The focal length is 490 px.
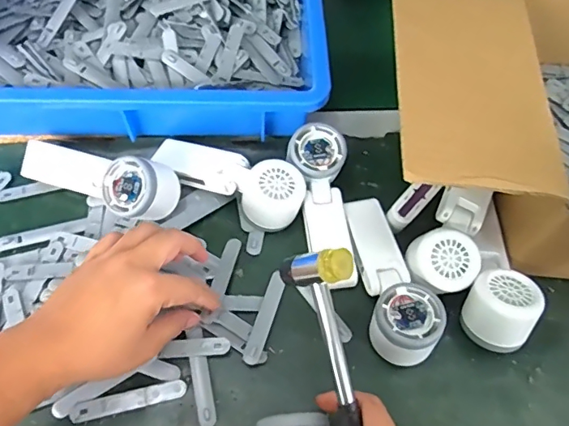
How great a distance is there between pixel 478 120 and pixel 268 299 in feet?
0.809

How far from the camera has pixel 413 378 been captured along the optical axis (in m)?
0.442

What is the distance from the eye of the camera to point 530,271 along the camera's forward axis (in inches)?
18.98

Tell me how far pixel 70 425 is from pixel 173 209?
212mm

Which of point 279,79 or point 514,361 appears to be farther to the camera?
point 279,79

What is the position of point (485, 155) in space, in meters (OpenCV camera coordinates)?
(0.159, -0.046, 0.393)

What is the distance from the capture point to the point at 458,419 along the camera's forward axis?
433 mm

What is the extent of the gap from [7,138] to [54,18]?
14.5 cm

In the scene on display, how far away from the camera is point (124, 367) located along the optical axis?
363 millimetres

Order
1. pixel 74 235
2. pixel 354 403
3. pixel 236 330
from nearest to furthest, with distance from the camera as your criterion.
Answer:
pixel 354 403, pixel 236 330, pixel 74 235

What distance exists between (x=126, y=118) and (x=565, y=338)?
1.584 ft

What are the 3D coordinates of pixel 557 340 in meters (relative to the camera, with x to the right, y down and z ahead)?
(0.259, 0.121, 0.469)

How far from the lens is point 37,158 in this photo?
52.5 cm

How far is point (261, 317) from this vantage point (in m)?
0.463

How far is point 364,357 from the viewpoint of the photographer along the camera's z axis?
17.85 inches

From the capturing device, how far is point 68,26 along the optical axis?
22.24 inches

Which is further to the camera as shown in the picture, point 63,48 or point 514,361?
point 63,48

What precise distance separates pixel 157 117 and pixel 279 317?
241 millimetres

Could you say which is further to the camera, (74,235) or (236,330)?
(74,235)

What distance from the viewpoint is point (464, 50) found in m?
0.454

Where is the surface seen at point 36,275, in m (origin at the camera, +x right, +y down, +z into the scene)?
(-0.239, 0.060, 0.476)

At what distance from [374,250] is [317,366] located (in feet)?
0.400

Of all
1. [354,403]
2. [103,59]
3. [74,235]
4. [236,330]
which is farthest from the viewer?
[103,59]
